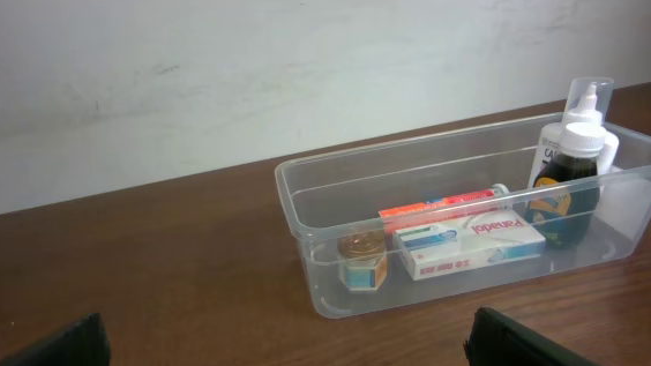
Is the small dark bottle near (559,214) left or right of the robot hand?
I'd say right.
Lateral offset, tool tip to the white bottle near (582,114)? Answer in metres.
0.256 m to the right.
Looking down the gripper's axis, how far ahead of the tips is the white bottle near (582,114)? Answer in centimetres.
Something like 25.6 cm.
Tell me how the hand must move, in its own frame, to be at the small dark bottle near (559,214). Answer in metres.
Move the gripper 0.215 m to the right, 0.071 m down and 0.193 m forward.
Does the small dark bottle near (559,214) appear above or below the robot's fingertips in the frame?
In the frame, the small dark bottle near (559,214) is above the robot's fingertips.
